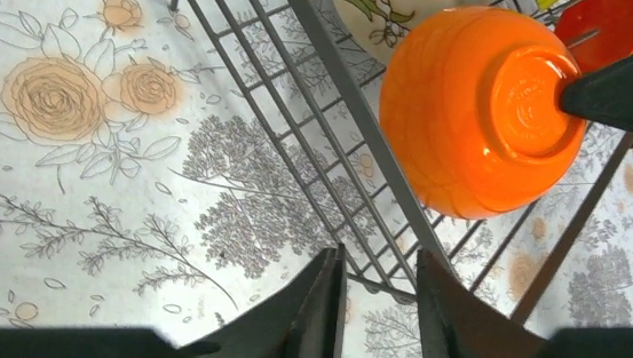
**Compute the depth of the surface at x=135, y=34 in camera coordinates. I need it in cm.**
That's 26.3 cm.

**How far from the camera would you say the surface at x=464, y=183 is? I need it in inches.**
Estimated at 8.9 in.

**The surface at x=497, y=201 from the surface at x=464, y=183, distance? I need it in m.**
0.021 m

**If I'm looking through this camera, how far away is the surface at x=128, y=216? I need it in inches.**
Around 9.7 in.

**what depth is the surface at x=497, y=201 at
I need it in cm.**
23.1 cm, roughly.

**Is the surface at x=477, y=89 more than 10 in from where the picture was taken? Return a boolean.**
False

